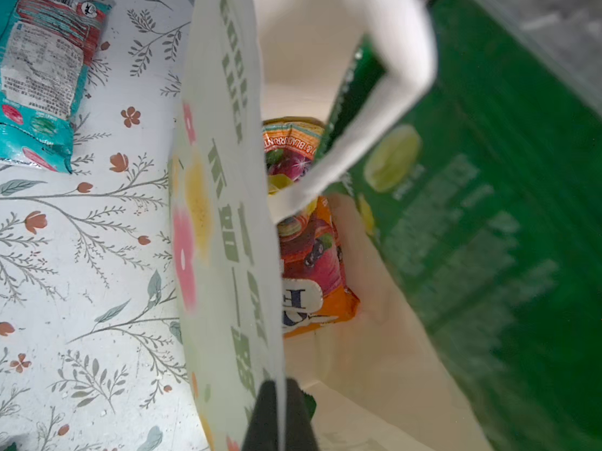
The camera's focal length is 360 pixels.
3D dist the spot at x=548, y=56 to the spot at x=38, y=199 (metres): 0.325
camera-nearest of the spot at x=228, y=228 and the orange packet @ x=311, y=274: spot at x=228, y=228
the spot at x=247, y=238 depth from viewpoint (metres): 0.082
the spot at x=548, y=56-the spot at x=38, y=199 closer to camera: spot at x=548, y=56
the orange packet @ x=311, y=274 / the spot at x=121, y=7 distance (metres): 0.278
